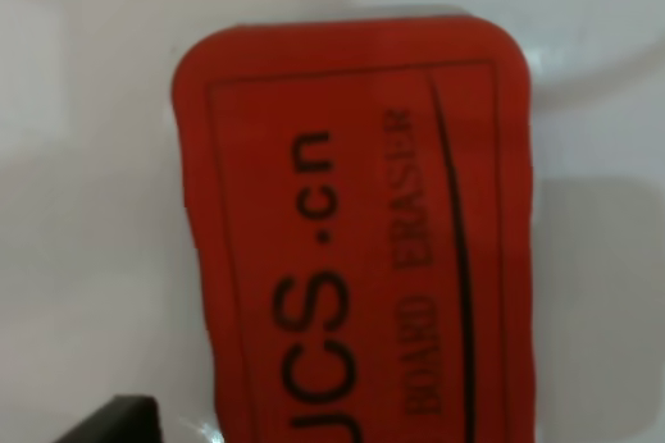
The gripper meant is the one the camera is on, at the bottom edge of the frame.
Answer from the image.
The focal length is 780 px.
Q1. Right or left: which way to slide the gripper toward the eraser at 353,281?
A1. left

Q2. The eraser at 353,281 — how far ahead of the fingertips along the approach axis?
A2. 1.1 cm

